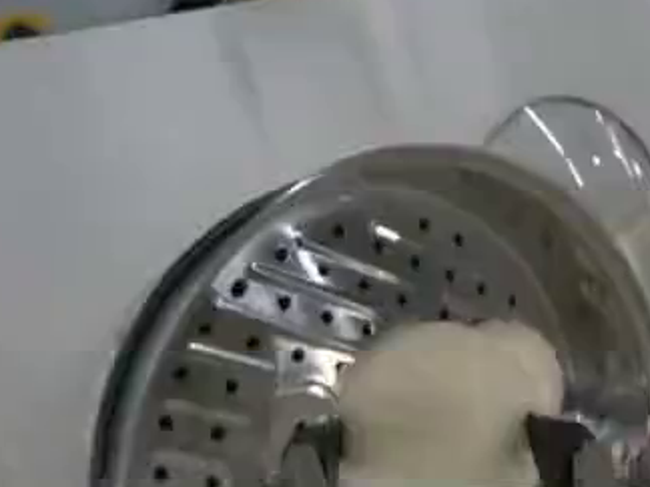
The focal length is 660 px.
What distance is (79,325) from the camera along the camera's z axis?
43.5cm

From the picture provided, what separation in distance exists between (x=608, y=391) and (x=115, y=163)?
34.9 centimetres

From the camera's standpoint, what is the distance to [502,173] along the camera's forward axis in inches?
12.39

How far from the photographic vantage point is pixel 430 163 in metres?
0.300

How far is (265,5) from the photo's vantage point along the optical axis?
512 millimetres

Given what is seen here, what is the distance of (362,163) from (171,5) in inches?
33.41

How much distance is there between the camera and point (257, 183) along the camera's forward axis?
0.492m

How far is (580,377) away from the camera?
39.3cm

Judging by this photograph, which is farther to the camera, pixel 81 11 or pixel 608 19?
pixel 81 11

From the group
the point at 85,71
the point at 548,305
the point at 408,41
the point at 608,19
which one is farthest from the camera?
the point at 608,19

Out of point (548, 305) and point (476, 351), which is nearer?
point (476, 351)

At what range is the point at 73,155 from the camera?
44.5cm

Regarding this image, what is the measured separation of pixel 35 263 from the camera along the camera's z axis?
0.430 meters

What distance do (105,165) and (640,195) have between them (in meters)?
0.511

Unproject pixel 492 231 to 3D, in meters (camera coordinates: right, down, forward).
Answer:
(0.102, -0.007, 0.391)

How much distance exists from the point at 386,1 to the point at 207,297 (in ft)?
1.140

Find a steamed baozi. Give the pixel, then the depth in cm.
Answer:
(444,403), 19.3 cm

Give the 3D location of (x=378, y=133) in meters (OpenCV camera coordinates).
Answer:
(0.045, -0.089, 0.539)
